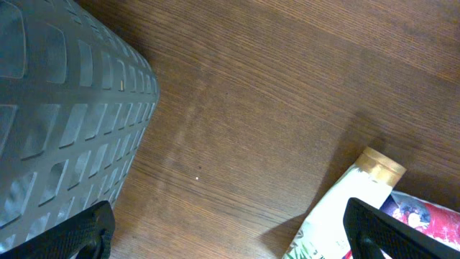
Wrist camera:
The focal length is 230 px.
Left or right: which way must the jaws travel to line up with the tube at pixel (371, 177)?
right

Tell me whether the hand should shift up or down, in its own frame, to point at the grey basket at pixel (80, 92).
up

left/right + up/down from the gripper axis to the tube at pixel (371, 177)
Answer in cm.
16.1 right; 9.3 down

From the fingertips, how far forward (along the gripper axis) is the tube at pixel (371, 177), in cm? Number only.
14.4

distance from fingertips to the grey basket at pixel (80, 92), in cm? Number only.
10.1

